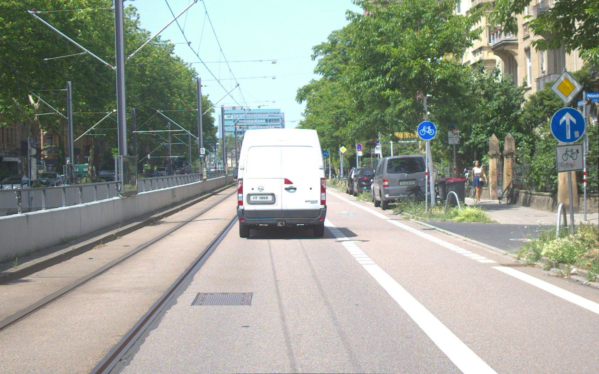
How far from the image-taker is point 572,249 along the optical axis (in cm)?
1608

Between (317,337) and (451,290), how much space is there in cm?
419

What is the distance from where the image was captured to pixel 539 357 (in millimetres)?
8896

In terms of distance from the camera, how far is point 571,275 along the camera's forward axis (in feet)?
49.8

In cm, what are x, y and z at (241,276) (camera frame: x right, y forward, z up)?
(-81, 1562, -136)

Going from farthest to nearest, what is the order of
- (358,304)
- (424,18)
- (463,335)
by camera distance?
(424,18) > (358,304) > (463,335)

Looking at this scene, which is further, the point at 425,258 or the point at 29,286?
the point at 425,258

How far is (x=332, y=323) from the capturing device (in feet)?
35.4

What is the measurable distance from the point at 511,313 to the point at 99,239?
1300 centimetres

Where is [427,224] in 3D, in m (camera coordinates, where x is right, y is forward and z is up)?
(3.59, 29.63, -1.15)

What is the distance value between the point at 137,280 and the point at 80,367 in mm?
6899

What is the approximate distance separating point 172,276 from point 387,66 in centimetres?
2033

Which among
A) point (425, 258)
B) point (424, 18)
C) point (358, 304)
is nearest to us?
point (358, 304)

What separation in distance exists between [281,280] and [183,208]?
83.4 ft

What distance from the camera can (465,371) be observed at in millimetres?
8226

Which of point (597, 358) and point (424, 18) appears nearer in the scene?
point (597, 358)

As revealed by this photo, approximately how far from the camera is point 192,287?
46.0 ft

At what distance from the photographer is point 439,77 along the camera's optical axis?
3376 cm

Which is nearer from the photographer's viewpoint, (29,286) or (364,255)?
(29,286)

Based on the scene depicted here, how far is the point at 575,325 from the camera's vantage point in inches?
417

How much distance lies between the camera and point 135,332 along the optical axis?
10097 mm

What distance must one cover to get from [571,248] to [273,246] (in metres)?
7.35

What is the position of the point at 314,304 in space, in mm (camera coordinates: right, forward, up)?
(191, 12261, -1382)
